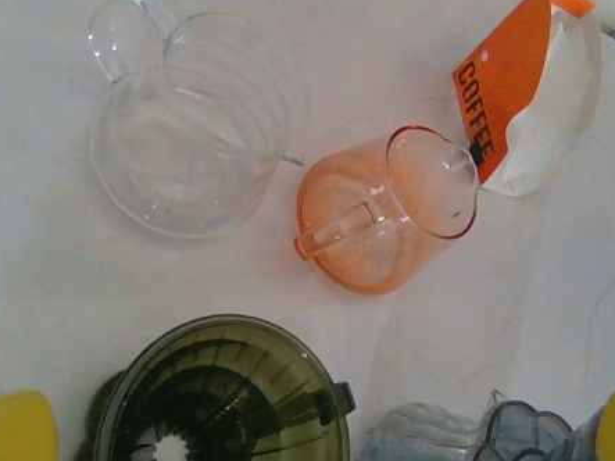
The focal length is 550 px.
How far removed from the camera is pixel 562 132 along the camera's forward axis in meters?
0.45

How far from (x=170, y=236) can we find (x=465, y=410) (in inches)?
9.46

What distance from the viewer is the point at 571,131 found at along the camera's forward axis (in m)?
0.45

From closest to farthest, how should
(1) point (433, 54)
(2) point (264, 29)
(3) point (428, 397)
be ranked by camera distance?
(3) point (428, 397), (2) point (264, 29), (1) point (433, 54)

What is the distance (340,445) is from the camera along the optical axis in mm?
239

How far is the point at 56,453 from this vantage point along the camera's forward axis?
9.9 cm

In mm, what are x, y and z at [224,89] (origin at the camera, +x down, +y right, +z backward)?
(-98, -57, -376)

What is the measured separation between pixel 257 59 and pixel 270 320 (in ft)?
0.64

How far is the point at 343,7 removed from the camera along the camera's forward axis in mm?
479

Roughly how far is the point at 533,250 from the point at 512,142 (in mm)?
109

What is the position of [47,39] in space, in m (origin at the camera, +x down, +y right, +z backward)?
(-0.113, -0.153, -0.320)

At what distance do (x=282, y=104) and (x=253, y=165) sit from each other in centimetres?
6.5

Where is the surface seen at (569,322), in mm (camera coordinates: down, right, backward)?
(84, 239, -493)

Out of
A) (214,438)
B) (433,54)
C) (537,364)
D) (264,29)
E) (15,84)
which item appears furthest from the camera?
(433,54)

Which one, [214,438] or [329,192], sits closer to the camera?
[214,438]

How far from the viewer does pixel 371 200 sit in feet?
1.03

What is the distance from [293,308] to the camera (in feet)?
1.13

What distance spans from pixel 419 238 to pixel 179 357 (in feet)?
0.50

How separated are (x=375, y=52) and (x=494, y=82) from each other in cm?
10.9

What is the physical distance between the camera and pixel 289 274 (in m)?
0.35

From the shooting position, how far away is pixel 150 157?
1.068 ft

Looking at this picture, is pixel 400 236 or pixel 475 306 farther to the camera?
pixel 475 306

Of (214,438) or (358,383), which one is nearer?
(214,438)
